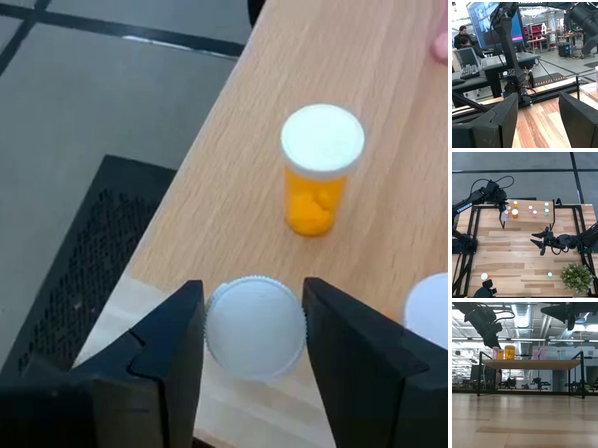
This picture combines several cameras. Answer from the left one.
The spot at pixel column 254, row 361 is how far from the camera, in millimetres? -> 99mm
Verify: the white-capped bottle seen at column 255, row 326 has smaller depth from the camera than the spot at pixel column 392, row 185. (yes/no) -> Yes
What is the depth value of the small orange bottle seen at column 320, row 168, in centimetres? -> 12.8cm
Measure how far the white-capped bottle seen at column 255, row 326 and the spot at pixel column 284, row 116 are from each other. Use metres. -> 0.138m
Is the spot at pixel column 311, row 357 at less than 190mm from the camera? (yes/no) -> Yes
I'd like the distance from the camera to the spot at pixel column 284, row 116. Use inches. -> 8.3in
